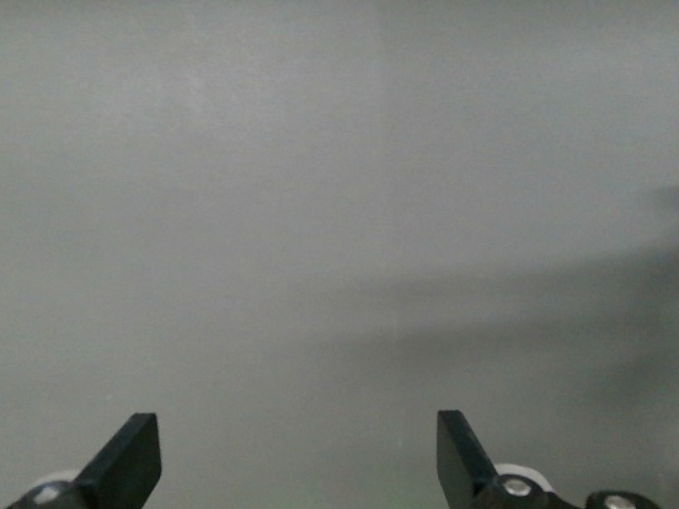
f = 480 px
Tell me how far into the scene the surface at x=105, y=35 sits, measured from the camera. Roughly is fine. Tell me briefly.
The depth is 0.53 m.

So how far is the surface at x=35, y=296 from the surface at x=207, y=338? Roughly is fine. Tell me briefly.
Somewhere around 0.22 m.

For this image, determine the depth of the surface at x=207, y=338. Roughly is fine. Tell me briefly.
Somewhere near 0.60 m.

For this image, determine the depth of the surface at x=89, y=314. Roughly is fine. Tell me briefly.
It's roughly 0.59 m from the lens.

How far off is the surface at x=210, y=65 from whoever took this picture? Roughly is fine. Tell me briefly.
Around 0.54 m.

